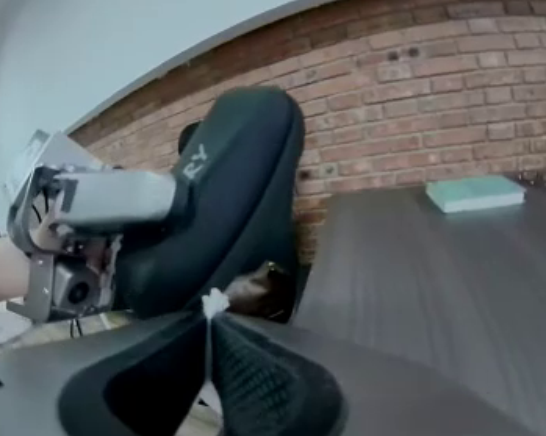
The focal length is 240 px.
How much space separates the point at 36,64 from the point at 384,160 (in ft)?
7.36

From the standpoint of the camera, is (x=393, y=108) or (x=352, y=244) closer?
(x=352, y=244)

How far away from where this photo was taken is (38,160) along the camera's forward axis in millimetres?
106

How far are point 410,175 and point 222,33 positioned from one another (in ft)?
2.70

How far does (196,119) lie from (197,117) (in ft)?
0.04

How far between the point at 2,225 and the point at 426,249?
13.759 ft

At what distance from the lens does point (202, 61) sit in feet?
2.73

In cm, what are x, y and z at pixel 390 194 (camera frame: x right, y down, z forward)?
(39.1, -7.2, 77.5)

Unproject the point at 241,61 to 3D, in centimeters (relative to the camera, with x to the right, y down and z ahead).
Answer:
(-9.8, -60.6, 79.7)

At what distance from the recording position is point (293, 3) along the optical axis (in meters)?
0.58

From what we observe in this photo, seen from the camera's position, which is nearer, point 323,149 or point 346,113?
point 346,113

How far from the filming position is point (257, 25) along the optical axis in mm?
669

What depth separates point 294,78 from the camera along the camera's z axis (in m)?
0.78

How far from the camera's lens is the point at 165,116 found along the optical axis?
38.63 inches

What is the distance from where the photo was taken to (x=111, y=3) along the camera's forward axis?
0.66 meters

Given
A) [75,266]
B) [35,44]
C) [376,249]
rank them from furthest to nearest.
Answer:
[35,44]
[376,249]
[75,266]

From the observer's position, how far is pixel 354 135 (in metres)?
0.81

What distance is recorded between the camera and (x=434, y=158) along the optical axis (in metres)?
0.76

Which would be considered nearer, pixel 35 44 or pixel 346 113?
pixel 346 113

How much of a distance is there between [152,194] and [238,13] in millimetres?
847

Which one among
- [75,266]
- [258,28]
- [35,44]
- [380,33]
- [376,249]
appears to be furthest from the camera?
[35,44]

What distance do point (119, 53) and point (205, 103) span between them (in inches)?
19.59

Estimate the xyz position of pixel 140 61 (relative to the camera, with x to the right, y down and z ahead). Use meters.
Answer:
(-0.543, -0.677, 0.769)
